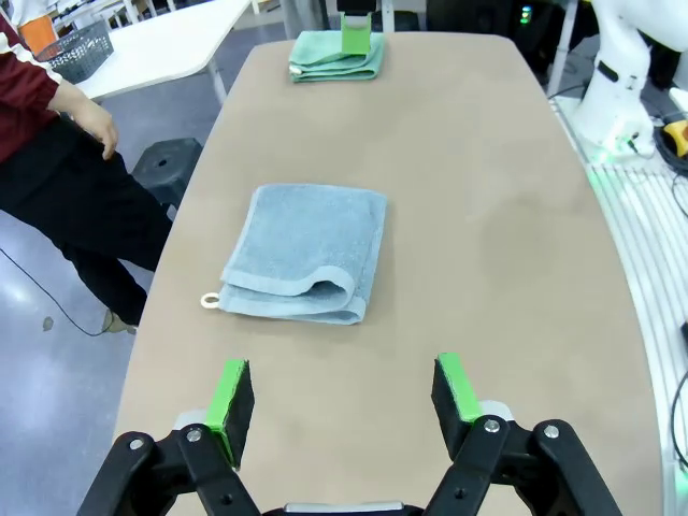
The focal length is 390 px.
What's the depth to the spot at <616, 419>?
A) 0.310 m
B) 0.154 m
A
how far between the spot at <512, 97> and the spot at <243, 151>
A) 0.668 m
B) 0.471 m
B
What's the z-distance of the spot at <55, 456> from the camera?
A) 0.575 m
B) 1.164 m
B
Q: distance between the spot at <616, 419> and the spot at <426, 131>?
A) 0.469 m
B) 0.302 m
A
What's the distance to the spot at <243, 151> from the camera position?
A) 0.130 m
B) 0.062 m
C) 0.276 m
D) 0.583 m
D
Compute the norm of the vector from the spot at <143, 95> to the spot at <529, 42>.
A) 1.453 m
B) 2.730 m
B
Would you say the spot at <529, 42> is behind the spot at <426, 131>, depth-wise, from the camera's view?
A) No
B) Yes
B
